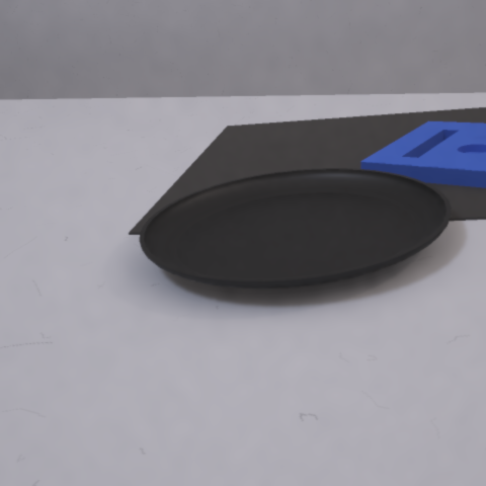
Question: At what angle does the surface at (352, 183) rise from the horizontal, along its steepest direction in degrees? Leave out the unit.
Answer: 26

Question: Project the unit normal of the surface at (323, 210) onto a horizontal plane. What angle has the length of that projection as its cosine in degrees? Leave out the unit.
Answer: 90

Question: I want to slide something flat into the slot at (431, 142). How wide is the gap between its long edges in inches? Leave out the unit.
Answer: 0.5

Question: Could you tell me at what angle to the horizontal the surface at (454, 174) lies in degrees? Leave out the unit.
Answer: 89

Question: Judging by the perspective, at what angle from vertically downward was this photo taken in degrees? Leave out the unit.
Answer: 68

